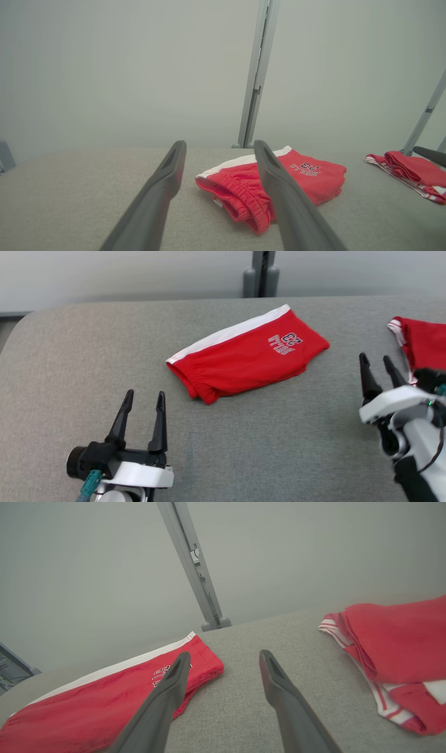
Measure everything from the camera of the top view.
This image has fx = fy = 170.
Input: I'd like the distance from the camera to point (395, 240). (in centimeters) A rough figure will do.
Output: about 24 cm
Input: Point (339, 55) is less than 110 cm from camera, true?
Output: yes
Input: Quick one: depth of point (118, 13) in centimeters? A rough figure will do.
Output: about 52 cm
Input: How far away does point (384, 34) sit from the point where this was shot in centimeters? A rough figure will do.
Output: about 68 cm
Input: What depth does the camera see point (115, 51) at in centimeters? A rough figure will do.
Output: about 56 cm
Input: the depth at point (333, 119) in centimeters? A rough figure will do.
Output: about 81 cm
Input: What is the distance between the camera and point (214, 102) in centimeters? A rough figure will do.
Output: about 69 cm
